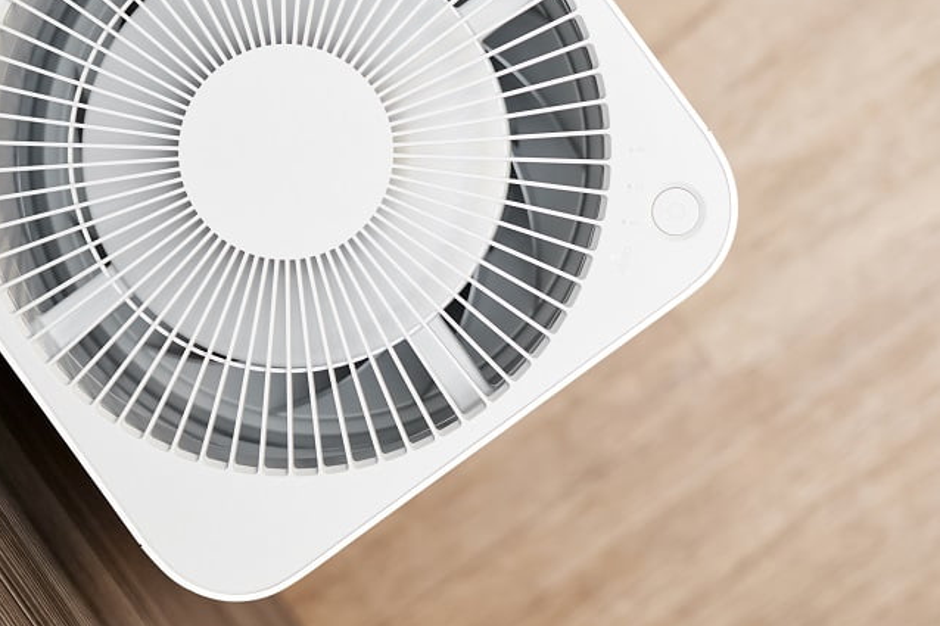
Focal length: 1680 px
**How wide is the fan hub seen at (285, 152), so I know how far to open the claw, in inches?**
approximately 2.9 inches

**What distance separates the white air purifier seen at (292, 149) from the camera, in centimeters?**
approximately 56.7 centimeters

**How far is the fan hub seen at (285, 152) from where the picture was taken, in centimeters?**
approximately 56.7 centimeters

